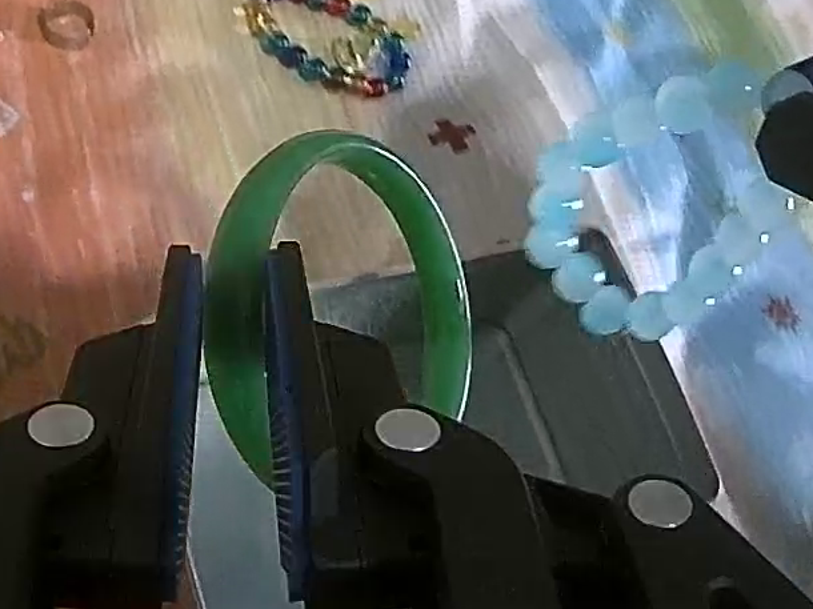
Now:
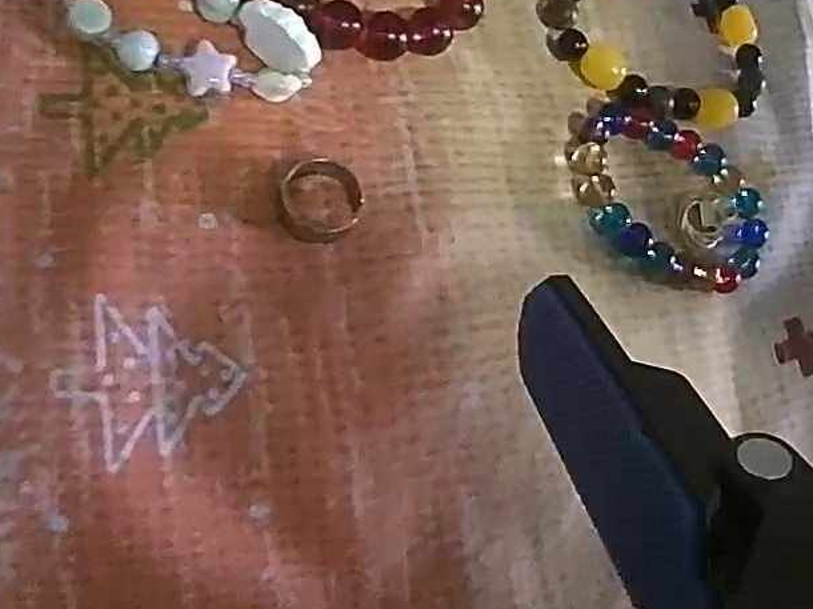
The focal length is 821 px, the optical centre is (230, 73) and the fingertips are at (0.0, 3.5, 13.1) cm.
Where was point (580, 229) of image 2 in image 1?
[253, 52]
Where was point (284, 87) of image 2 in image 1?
out of view
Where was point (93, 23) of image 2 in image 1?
out of view
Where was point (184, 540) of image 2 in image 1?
out of view
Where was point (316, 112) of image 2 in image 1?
out of view
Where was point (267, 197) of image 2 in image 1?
[36, 25]
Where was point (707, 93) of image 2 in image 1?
out of view
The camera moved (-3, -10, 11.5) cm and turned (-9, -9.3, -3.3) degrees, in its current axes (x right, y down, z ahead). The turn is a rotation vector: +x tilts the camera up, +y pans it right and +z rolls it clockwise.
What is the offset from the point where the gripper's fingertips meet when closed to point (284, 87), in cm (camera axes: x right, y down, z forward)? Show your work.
Match in image 1: out of view, so can't triangulate
Estimated depth ≈ 20.8 cm
Right of the camera = (x - centre x) * depth / focal length = (284 - 230) * 20.8 / 821 = 1.4 cm
Down from the camera = (y - centre y) * depth / focal length = (87 - 73) * 20.8 / 821 = 0.4 cm
Offset = (right, down, depth) - fingertips = (1.4, 0.4, 20.8) - (0.0, 3.5, 13.1) = (1.4, -3.1, 7.7) cm
Would the fingertips close on that exact spot? no
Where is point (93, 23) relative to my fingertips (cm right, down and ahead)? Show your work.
Match in image 1: out of view, so can't triangulate
Estimated depth ≈ 20.8 cm
Right of the camera = (x - centre x) * depth / focal length = (93 - 230) * 20.8 / 821 = -3.5 cm
Down from the camera = (y - centre y) * depth / focal length = (23 - 73) * 20.8 / 821 = -1.3 cm
Offset = (right, down, depth) - fingertips = (-3.5, -1.3, 20.8) - (0.0, 3.5, 13.1) = (-3.5, -4.8, 7.7) cm
Would the fingertips close on that exact spot? no
